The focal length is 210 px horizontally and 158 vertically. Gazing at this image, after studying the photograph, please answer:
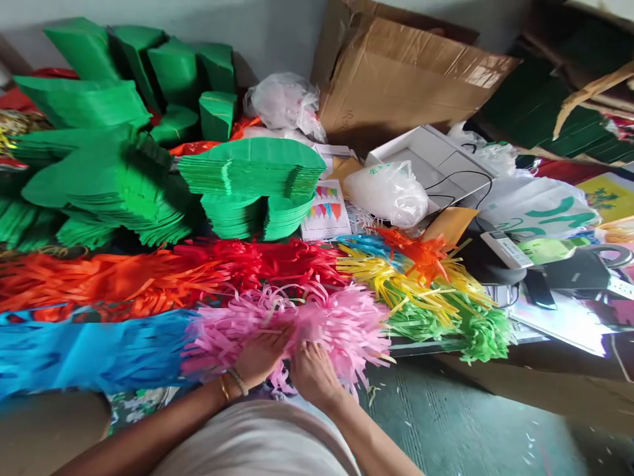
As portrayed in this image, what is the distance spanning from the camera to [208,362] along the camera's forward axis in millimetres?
385

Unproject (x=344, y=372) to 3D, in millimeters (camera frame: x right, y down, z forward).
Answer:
(54, 348, 409)

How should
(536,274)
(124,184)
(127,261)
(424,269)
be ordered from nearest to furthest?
1. (124,184)
2. (127,261)
3. (424,269)
4. (536,274)

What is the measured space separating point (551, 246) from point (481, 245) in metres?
0.185

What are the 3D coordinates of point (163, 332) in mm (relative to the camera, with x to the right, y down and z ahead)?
(-309, 251, 397)

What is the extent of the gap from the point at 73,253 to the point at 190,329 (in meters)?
0.366

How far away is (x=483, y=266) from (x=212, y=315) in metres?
0.742

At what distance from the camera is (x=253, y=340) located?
40.2 cm

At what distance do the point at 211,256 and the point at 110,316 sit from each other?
0.241 metres

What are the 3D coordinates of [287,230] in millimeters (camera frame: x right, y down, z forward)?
(-78, -27, 533)

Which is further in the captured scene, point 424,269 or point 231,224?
point 424,269

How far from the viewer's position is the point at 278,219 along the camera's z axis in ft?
1.465

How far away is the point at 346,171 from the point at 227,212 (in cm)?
48.3

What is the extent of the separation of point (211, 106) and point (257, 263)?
654 millimetres

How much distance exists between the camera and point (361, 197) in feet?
2.188

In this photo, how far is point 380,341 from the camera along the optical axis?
19.52 inches

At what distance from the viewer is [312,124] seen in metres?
0.688

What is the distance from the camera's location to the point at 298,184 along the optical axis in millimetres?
395

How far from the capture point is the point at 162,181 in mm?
412

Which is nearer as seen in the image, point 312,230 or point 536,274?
point 312,230

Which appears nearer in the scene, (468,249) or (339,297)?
(339,297)

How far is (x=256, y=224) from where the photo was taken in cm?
52.6

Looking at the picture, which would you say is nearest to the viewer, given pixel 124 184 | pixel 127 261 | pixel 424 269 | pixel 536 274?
pixel 124 184
